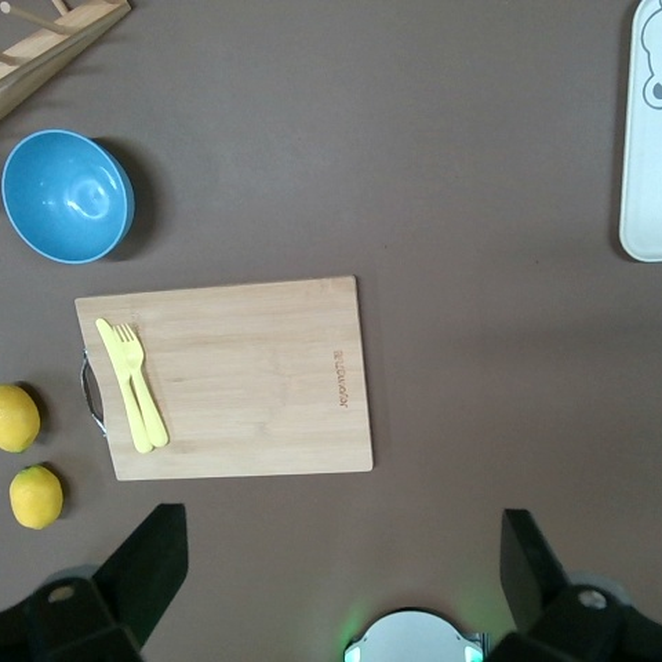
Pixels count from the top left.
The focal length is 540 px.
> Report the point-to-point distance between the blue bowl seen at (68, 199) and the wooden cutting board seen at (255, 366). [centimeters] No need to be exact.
approx. 28 cm
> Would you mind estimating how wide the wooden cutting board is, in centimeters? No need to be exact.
approx. 32 cm
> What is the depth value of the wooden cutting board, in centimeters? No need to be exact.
approx. 63 cm
